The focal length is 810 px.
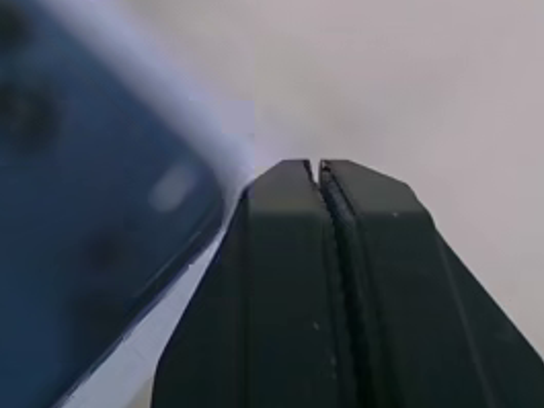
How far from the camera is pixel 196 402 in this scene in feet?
0.203

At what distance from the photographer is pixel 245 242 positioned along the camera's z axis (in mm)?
75

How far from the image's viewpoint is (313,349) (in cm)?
6.4

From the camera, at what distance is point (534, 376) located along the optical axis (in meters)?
0.067

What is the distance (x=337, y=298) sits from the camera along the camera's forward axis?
71mm
